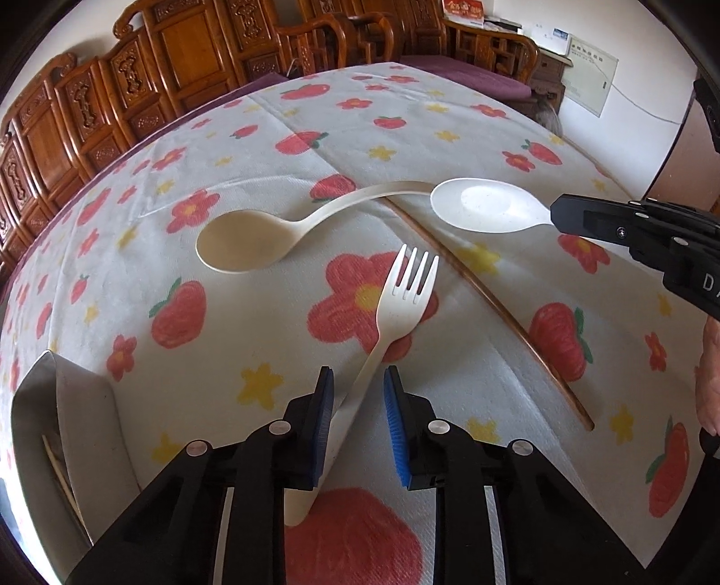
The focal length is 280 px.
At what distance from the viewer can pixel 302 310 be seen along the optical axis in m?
0.149

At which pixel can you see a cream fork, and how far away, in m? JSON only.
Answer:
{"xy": [396, 311], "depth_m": 0.141}

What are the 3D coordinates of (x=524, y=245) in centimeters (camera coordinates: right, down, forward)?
(11.4, -4.2, 16.4)

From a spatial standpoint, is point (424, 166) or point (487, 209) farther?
point (424, 166)

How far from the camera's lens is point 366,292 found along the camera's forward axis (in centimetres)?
15.2

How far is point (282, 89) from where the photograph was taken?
348mm

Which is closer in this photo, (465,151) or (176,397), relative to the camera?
(176,397)

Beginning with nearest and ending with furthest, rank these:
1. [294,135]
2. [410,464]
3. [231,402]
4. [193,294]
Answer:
[410,464] → [231,402] → [193,294] → [294,135]

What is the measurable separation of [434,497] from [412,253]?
126 millimetres

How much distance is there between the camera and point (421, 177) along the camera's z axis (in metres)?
0.200

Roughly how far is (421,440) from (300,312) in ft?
0.317

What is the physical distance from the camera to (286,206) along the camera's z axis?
19.0 centimetres

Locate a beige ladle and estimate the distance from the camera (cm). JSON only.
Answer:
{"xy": [252, 241], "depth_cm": 15.5}

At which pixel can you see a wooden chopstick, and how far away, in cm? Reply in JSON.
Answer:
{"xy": [500, 308], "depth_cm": 14.2}

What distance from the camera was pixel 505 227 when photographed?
0.135 metres

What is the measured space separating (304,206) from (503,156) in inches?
7.84

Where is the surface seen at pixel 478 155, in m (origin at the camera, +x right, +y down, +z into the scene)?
(0.112, -0.143, 0.217)

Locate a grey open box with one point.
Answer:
[54, 428]

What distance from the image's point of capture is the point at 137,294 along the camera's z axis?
0.535 feet

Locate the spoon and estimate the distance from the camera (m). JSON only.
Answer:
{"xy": [486, 205], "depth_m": 0.133}

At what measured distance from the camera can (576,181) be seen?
0.673 feet

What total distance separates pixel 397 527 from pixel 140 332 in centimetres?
19.5
